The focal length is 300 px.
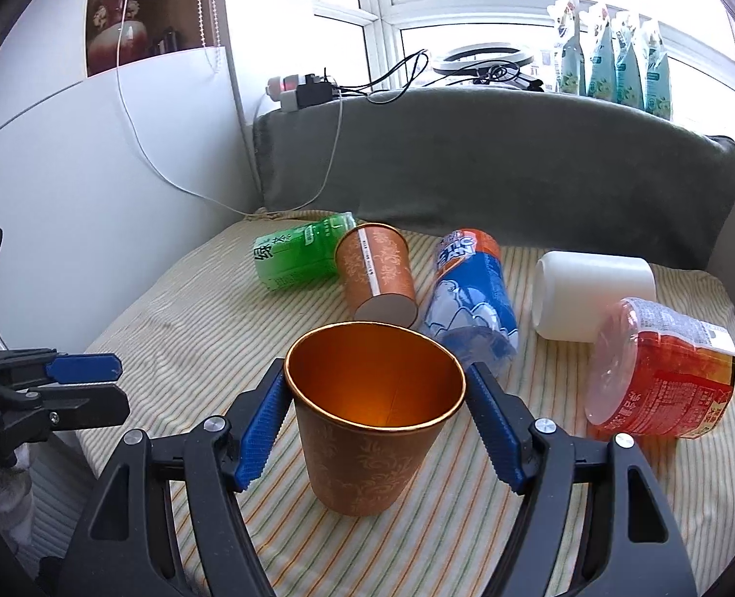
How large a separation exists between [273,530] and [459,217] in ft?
1.417

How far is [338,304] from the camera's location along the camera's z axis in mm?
310

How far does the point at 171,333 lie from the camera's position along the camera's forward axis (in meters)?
0.307

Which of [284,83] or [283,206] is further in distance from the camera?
[283,206]

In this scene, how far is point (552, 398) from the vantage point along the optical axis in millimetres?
180

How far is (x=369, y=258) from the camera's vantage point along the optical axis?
25.2 centimetres

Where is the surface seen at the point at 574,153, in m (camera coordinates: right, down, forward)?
(0.264, -0.185, 0.282)

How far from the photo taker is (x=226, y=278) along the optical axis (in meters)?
0.392

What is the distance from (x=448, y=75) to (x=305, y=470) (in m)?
0.732

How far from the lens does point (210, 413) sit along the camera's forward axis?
0.213 m

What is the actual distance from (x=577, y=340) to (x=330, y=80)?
21.48 inches

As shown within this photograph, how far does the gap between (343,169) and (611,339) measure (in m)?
0.446

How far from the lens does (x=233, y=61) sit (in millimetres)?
446

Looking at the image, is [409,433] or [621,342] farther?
[621,342]

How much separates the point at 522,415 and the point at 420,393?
0.206 ft

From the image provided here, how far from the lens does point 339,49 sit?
80.9 cm

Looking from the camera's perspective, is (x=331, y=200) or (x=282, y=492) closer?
(x=282, y=492)

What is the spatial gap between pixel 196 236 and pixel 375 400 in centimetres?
54.6

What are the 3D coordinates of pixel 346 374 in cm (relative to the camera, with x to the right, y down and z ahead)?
(-1.1, 3.9, 14.9)

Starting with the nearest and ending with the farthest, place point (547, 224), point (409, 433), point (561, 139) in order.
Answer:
point (409, 433) → point (561, 139) → point (547, 224)

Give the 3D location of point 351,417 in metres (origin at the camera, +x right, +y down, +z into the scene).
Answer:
(-0.009, 0.064, 0.153)

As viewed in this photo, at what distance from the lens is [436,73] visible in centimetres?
54.3

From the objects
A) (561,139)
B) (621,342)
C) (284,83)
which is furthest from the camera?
(284,83)
